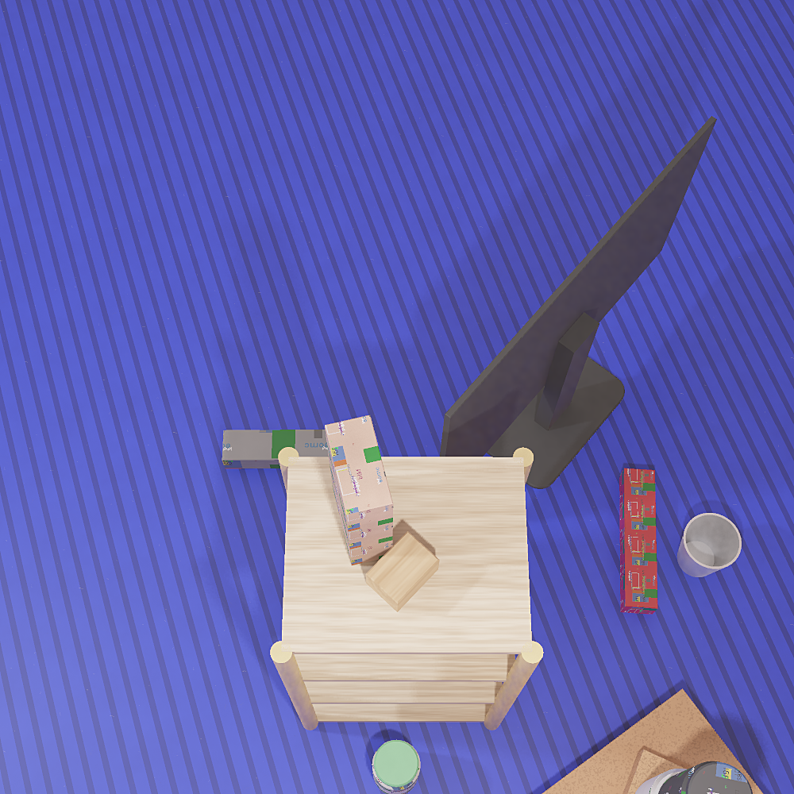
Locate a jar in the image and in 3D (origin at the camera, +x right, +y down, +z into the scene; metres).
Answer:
(395,767), at (-0.001, 0.457, 1.468)

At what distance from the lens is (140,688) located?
1615mm

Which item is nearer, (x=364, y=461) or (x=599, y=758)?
(x=364, y=461)

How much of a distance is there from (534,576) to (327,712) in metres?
0.345

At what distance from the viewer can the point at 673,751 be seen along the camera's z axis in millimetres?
1499

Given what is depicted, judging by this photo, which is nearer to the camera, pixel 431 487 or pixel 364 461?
pixel 364 461

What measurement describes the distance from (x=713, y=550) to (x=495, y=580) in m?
0.615

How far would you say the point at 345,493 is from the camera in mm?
1040

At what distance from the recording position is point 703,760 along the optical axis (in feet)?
4.904

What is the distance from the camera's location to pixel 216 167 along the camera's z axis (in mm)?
1944

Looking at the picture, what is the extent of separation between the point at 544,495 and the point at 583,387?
17.8 cm

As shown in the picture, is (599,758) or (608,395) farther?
(608,395)

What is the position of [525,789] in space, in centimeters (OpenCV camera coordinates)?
(16.9, 51.7, 156.8)

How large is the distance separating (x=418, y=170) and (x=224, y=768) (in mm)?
975

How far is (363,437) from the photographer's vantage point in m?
1.061

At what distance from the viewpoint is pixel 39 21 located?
6.748 feet

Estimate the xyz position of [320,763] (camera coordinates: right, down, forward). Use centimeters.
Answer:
(-10.2, 48.6, 157.9)

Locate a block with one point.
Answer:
(402, 571)

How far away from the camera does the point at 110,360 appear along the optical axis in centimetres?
180.6
